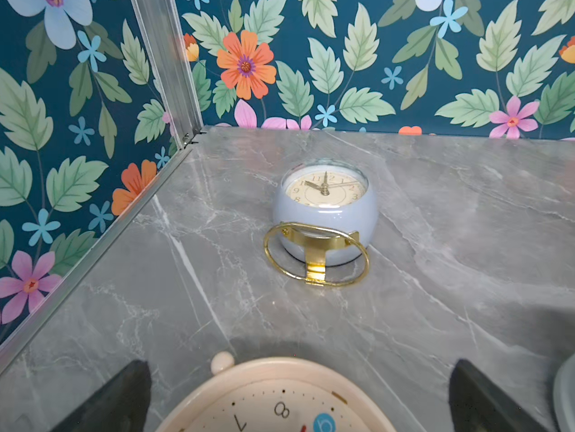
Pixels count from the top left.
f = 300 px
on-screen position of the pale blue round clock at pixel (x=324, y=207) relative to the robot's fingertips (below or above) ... Above
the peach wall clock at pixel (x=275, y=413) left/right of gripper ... Left
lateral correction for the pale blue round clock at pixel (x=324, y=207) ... Right
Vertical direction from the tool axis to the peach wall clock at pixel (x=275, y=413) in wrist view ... Down
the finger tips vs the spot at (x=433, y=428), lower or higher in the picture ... Higher
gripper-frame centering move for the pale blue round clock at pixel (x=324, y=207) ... Right: 1.8 centimeters, then down: 2.1 centimeters
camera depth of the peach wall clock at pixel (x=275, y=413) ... 15.0 centimeters
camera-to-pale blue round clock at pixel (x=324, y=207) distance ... 23.5 centimeters
